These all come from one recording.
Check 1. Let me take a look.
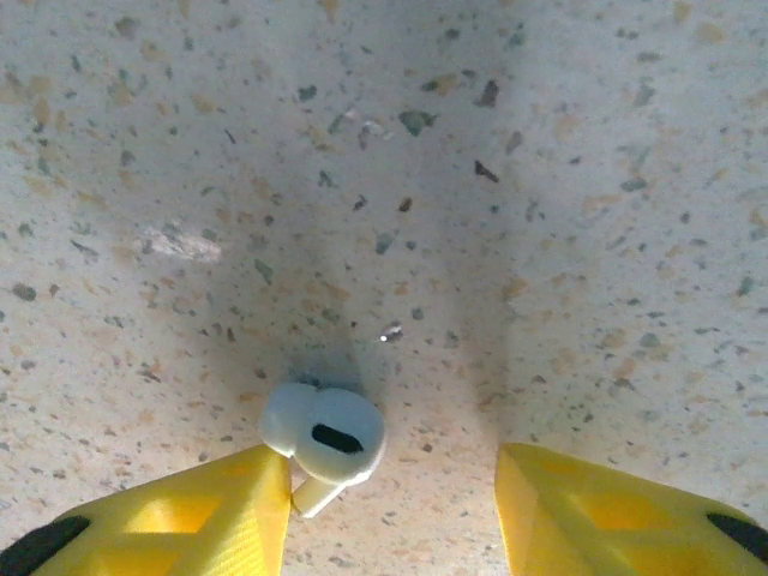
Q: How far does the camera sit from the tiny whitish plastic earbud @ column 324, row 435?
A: It's roughly 8.0 cm from the lens.
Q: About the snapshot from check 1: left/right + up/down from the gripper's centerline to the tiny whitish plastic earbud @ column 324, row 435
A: Roughly 1.2 cm left and 1.5 cm up.
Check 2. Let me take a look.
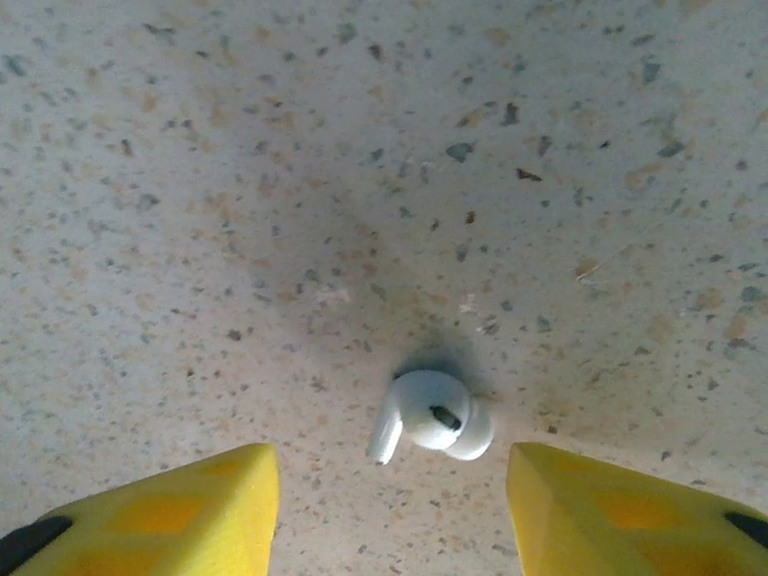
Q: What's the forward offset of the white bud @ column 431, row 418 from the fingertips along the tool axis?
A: Roughly 0.8 cm ahead of the tips.
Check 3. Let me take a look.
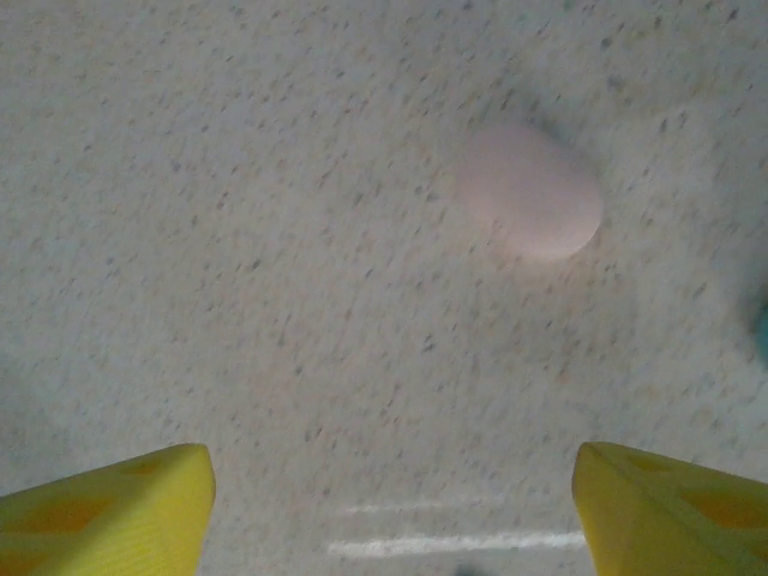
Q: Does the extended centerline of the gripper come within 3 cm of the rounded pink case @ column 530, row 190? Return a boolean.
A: False
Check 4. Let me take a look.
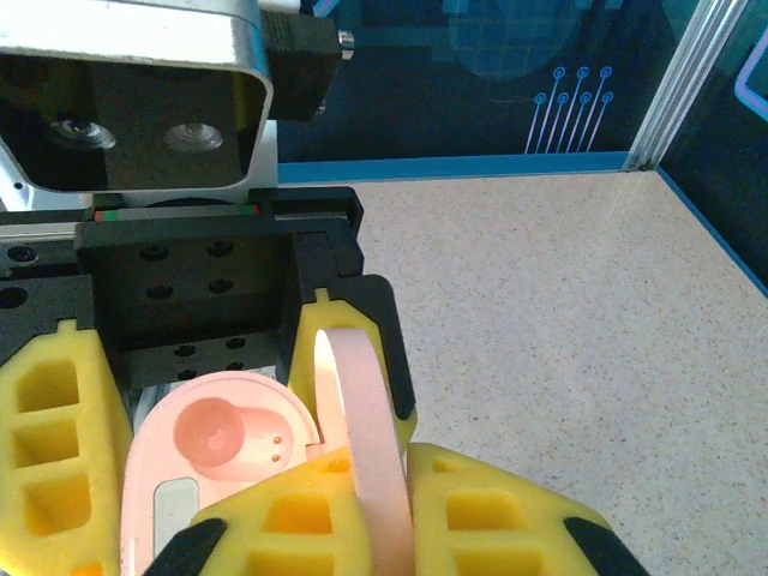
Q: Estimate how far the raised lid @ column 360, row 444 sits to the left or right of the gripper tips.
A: Should be 0.5 cm left.
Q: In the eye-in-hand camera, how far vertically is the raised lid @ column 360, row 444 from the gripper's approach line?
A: Jog 1.9 cm up.
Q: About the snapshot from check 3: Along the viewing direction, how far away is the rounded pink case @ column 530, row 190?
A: Depth: 17.3 cm.
